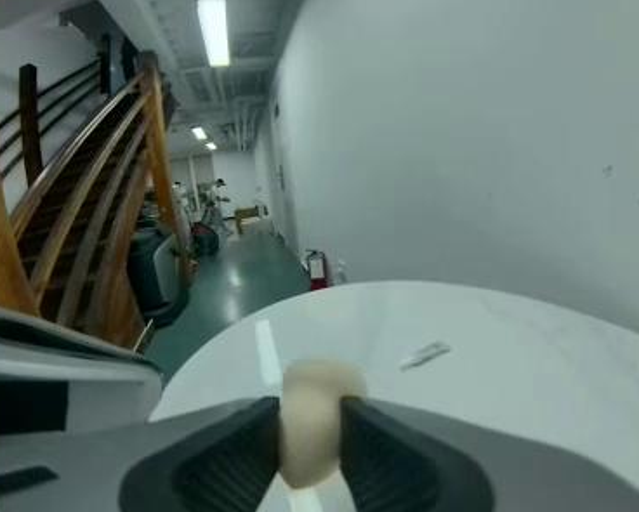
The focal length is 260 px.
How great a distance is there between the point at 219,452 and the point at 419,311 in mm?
366

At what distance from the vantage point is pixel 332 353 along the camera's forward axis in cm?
31.1

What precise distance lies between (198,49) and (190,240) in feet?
7.360

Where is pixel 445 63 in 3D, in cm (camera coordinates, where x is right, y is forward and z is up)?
(30.9, 53.1, 47.5)

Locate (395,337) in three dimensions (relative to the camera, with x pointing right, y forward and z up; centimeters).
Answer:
(9.9, 32.7, -10.6)

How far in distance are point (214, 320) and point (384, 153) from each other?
1.668 metres

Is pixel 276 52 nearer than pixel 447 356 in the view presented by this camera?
No

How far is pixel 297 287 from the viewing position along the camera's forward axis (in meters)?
2.357

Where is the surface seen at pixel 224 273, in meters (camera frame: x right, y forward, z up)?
(-1.058, 2.826, -0.192)

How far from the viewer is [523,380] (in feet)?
0.716

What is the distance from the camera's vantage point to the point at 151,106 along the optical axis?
1.895 meters

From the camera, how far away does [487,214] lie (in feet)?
1.724

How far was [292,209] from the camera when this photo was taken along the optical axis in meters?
2.785

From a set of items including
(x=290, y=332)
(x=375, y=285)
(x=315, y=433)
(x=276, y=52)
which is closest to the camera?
(x=315, y=433)

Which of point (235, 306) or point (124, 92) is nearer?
point (124, 92)

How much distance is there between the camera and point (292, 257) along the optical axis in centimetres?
317.0

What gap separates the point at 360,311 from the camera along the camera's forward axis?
0.398 metres

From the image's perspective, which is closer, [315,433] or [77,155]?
[315,433]

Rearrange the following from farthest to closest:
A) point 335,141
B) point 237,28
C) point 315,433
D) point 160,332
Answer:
point 237,28
point 160,332
point 335,141
point 315,433

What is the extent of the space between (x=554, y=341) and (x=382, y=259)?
797mm

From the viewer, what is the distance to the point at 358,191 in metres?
1.161

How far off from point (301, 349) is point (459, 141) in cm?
58.3

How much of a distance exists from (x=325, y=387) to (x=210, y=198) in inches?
170.93
